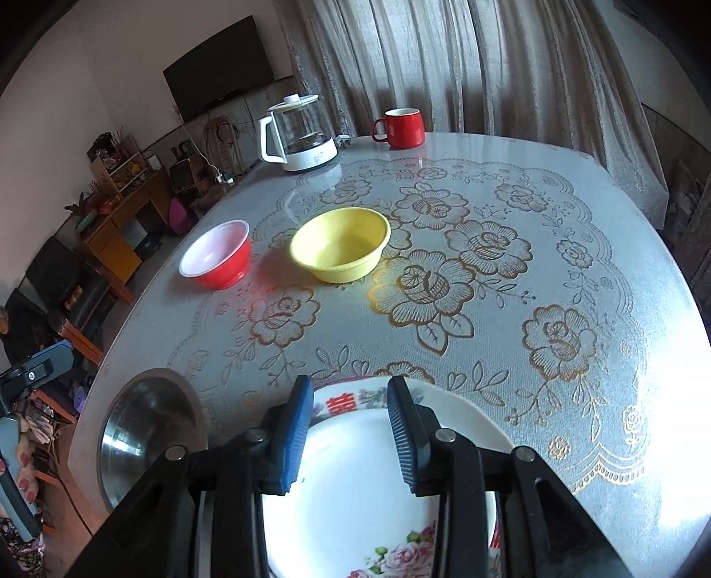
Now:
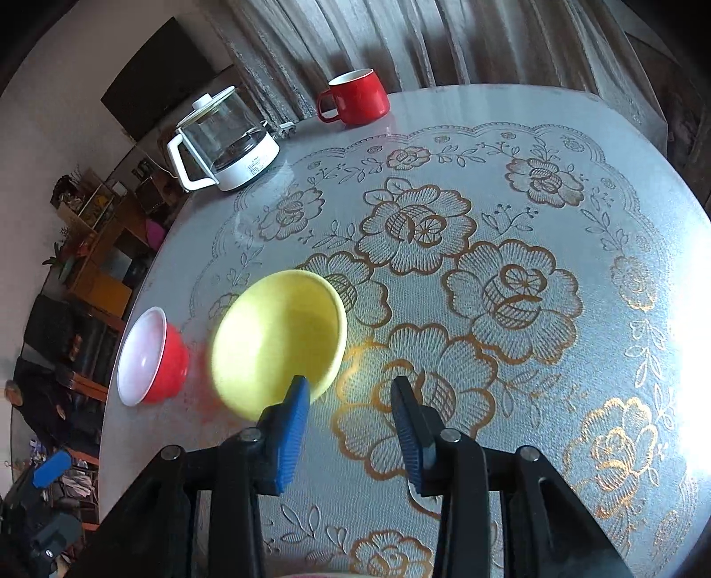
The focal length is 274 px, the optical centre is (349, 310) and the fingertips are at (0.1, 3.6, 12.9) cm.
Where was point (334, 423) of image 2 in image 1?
[369, 294]
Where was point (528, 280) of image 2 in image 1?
[498, 240]
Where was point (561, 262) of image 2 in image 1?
[521, 235]
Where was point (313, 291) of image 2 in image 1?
[369, 219]
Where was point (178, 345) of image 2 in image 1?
[247, 251]
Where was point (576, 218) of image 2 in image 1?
[537, 217]
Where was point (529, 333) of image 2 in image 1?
[496, 262]
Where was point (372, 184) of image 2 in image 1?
[406, 183]
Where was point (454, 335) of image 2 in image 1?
[449, 257]
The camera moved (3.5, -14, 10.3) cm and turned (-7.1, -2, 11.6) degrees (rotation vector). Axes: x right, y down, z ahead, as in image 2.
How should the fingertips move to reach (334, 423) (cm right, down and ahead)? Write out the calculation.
Same point in image 1: (369, 294)
Lens distortion: small
With the camera's turn undone = (369, 294) rotated by (7.1, 2, -11.6) degrees = (372, 255)
Shift in y = 255 − 423 = -168 px
Pixels from centre = 255 − 310 = -55 px
Depth = (focal length × move down − pixels from centre × move ahead) ÷ shift = (274 × (-14) − (-55) × 10.3) ÷ (-168) = (-3836 − (-566.5)) ÷ (-168) = -3269.5 ÷ (-168) = 19.5 cm
Right of the camera ≈ -1.1 cm
Down from the camera ≈ 8.6 cm
Offset = (right, down, depth) − fingertips = (-1.1, 8.6, 19.5) − (0.1, 3.6, 12.9) = (-1.2, 5.0, 6.6) cm
Between the fingers? no
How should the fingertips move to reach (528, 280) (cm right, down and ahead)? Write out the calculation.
Same point in image 1: (498, 240)
Lens distortion: too large to triangulate
Estimated depth ≈ 17.9 cm
Right of the camera ≈ 13.9 cm
Down from the camera ≈ -2.3 cm
Offset = (right, down, depth) − fingertips = (13.9, -2.3, 17.9) − (0.1, 3.6, 12.9) = (13.8, -5.9, 5.0) cm
Between the fingers? no
